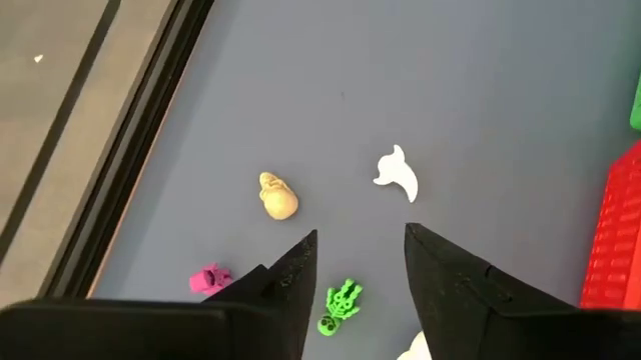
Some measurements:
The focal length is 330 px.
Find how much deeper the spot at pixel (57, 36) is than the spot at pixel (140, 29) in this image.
20.2 centimetres
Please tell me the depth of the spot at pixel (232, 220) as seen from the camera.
22.0 centimetres
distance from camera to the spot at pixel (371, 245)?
20.0 centimetres
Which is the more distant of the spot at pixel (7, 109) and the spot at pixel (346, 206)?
the spot at pixel (7, 109)
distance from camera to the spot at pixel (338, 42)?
23.2 centimetres
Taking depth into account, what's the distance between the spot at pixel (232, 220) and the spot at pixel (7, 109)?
159.4 centimetres
